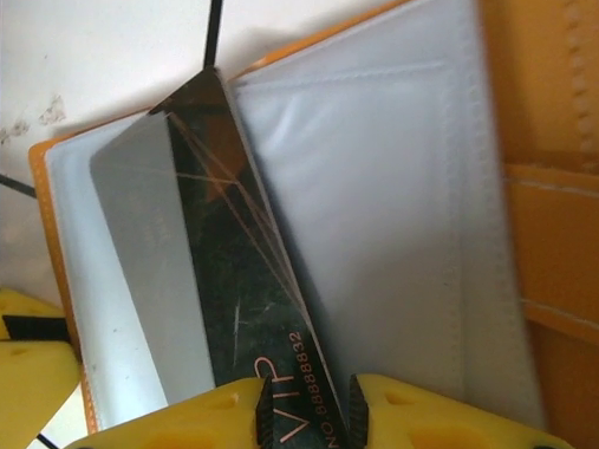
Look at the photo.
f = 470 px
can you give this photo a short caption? a robot gripper reaches for a dark card resting on the clear sleeves of an open orange wallet.
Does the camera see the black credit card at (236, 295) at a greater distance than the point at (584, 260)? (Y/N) Y
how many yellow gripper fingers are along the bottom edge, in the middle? two
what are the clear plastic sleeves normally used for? they're for holding and protecting cards or photos while keeping them visible.
